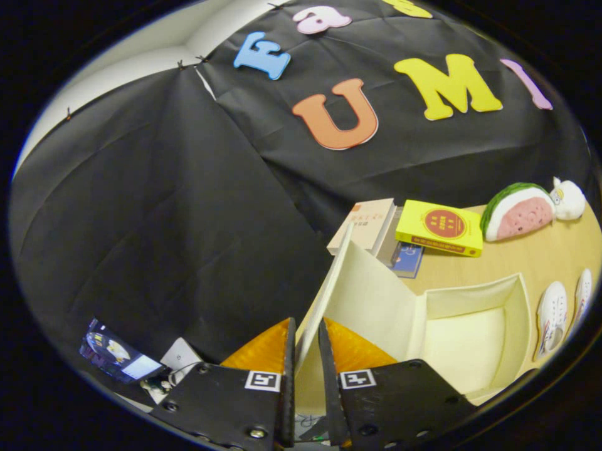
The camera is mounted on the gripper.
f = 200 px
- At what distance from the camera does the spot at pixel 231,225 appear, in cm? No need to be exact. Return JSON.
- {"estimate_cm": 82}
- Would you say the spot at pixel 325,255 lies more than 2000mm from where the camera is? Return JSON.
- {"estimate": false}
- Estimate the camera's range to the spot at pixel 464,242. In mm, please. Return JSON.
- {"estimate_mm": 415}
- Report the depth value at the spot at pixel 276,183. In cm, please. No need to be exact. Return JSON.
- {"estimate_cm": 97}
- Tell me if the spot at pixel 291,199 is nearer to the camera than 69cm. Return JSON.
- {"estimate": false}
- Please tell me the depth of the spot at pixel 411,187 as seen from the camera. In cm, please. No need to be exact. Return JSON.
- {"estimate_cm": 73}
